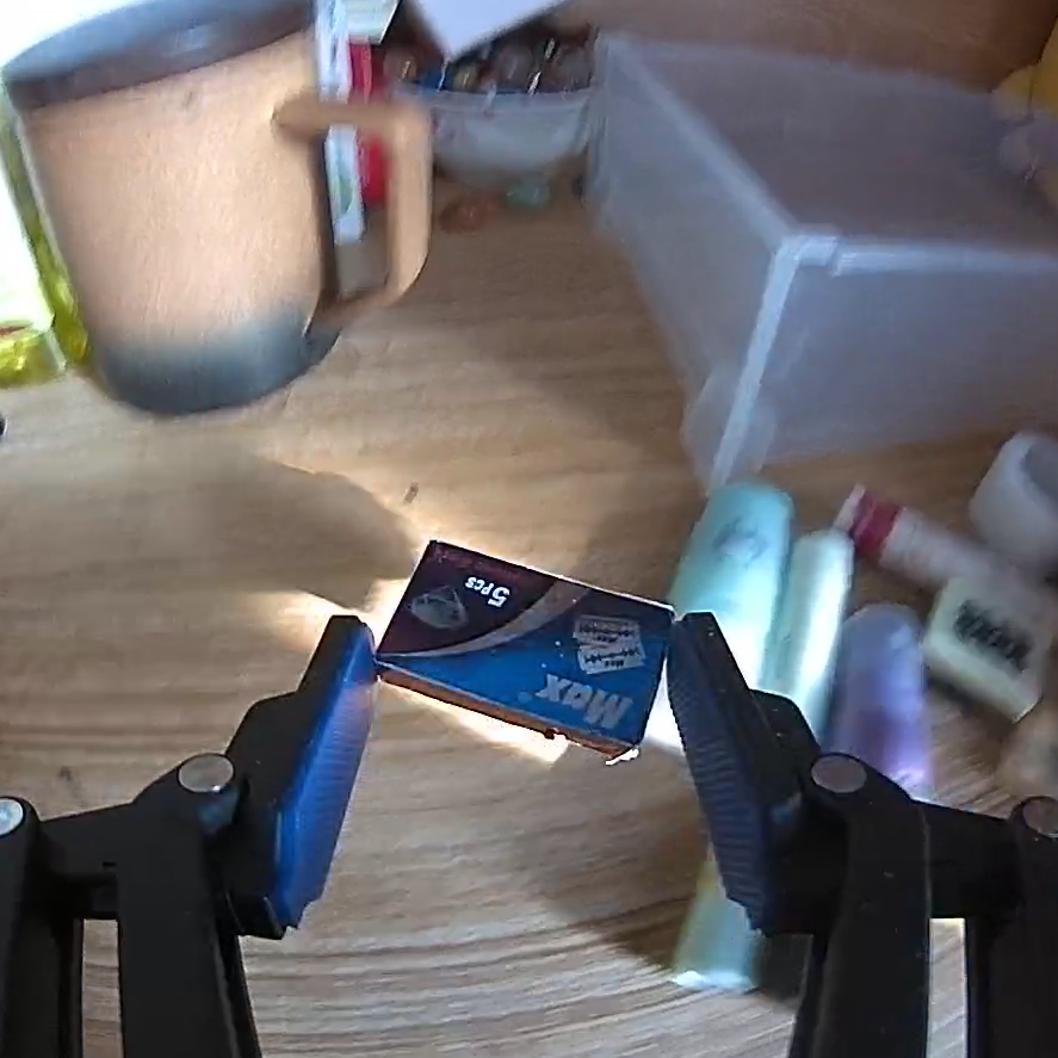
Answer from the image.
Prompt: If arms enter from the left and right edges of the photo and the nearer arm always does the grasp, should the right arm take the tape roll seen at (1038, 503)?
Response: yes

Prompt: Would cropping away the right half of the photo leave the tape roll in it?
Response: no

